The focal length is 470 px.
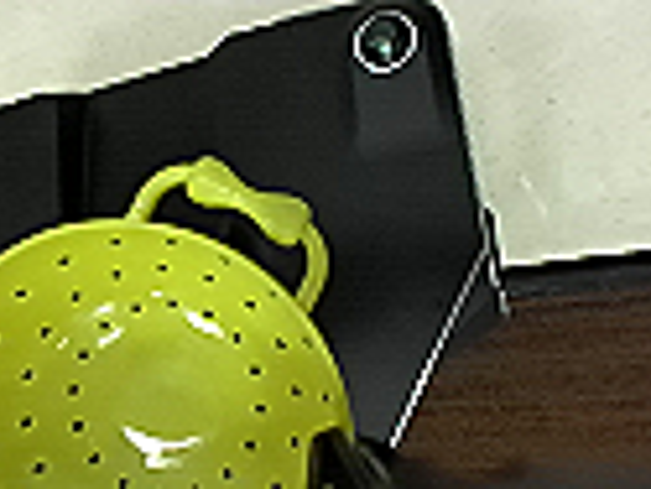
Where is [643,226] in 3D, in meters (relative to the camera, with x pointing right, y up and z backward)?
(0.413, 0.024, -0.658)

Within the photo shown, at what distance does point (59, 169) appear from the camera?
502 millimetres

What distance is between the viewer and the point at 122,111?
541 millimetres

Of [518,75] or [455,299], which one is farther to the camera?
[518,75]

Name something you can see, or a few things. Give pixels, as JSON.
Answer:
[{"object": "yellow-green perforated strainer bowl", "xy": [122, 356]}]

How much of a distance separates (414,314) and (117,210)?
0.34 meters

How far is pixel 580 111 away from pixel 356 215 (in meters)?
0.39

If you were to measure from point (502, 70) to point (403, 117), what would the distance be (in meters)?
0.27

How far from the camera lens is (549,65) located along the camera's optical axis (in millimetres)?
618

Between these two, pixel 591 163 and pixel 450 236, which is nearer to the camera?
pixel 450 236

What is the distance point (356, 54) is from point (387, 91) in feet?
0.14

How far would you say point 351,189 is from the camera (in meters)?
0.42

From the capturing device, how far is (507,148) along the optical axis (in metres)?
0.63

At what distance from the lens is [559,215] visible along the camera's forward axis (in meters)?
0.66

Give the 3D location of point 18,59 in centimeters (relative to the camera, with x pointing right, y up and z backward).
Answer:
(-54.3, 32.9, -78.5)

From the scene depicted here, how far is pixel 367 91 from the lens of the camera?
42.3 cm

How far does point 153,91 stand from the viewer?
533 millimetres
